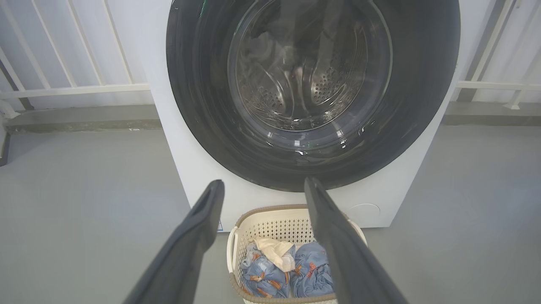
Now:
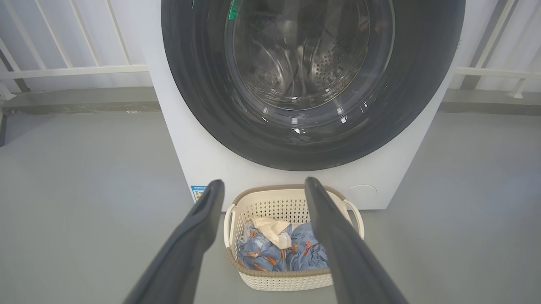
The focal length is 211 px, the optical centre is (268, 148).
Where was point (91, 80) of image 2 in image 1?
[95, 98]
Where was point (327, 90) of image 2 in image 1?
[327, 113]
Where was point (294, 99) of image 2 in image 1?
[295, 121]
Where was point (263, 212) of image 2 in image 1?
[265, 232]
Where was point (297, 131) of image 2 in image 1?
[299, 153]
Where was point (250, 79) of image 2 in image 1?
[251, 100]
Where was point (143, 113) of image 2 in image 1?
[145, 131]
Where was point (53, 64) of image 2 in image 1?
[57, 84]
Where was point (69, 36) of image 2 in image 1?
[73, 57]
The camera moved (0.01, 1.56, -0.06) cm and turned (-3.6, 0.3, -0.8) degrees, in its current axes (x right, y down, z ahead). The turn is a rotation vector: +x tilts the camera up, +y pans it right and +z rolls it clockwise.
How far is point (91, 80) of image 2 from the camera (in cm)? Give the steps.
Same point in image 1: (95, 98)
Lens distortion: small
Without the rotation = (95, 98) rotated by (3.6, -0.3, 0.8) degrees = (91, 81)
Parallax in y = 81 - 80 = 1 px, too small to triangulate
Depth ~ 121.3 cm
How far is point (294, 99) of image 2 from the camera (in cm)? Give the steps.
Same point in image 1: (295, 121)
Lens distortion: small
Without the rotation = (295, 121) rotated by (3.6, -0.3, 0.8) degrees = (295, 108)
Parallax in y = 108 - 99 = 9 px, too small to triangulate
Depth ~ 46.9 cm
